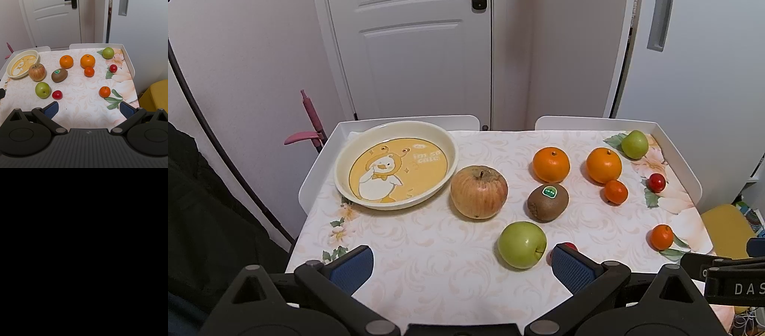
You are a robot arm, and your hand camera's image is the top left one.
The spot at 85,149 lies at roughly 42 mm from the camera.
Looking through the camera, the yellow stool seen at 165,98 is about 601 mm away.
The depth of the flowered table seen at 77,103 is 305 mm.
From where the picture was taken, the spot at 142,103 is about 807 mm away.
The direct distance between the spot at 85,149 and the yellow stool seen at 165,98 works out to 893 mm.
